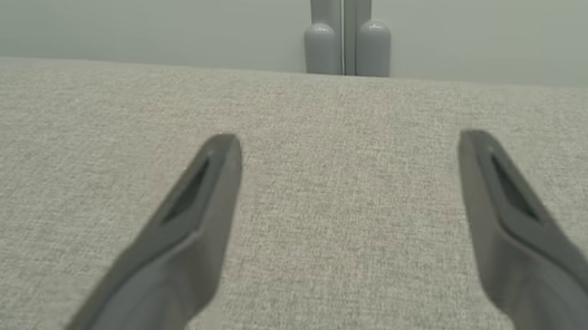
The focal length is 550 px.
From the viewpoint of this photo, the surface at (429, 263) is 0.203 meters away.
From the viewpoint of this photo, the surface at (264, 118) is 0.281 meters away.
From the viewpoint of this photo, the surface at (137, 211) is 0.232 meters away.
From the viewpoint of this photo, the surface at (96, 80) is 0.326 meters away.
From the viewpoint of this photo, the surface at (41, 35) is 0.654 meters away.
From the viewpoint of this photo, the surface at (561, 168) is 0.242 meters away.
